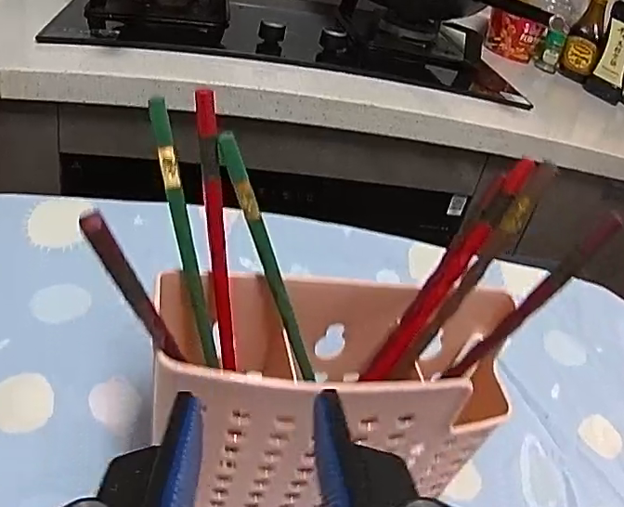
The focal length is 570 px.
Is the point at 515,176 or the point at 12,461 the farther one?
the point at 12,461

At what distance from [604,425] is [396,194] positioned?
1.524ft

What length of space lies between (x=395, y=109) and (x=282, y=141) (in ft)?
0.495

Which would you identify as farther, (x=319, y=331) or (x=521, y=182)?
(x=319, y=331)

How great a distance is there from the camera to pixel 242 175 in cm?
23.7

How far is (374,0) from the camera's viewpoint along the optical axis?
0.903 m

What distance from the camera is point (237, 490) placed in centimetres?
26.9

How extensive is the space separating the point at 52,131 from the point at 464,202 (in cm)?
59.3

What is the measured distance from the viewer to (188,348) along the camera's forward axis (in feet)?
0.871

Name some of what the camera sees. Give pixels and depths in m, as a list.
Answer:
- pink perforated utensil holder (422, 435): 0.261 m
- blue dotted cloth (32, 361): 0.351 m

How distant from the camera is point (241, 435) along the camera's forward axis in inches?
9.42

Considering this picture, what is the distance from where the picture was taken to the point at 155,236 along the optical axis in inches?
18.49

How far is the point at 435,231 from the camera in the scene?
86.9 centimetres

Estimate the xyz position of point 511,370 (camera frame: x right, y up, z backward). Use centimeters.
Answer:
(17.1, -9.8, -46.1)

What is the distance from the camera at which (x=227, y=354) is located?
264mm

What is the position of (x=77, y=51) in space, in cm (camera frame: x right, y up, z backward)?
(-30.1, 26.6, -66.8)

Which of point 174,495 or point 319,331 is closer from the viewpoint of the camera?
point 174,495

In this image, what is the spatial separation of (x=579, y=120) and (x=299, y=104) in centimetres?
52.8
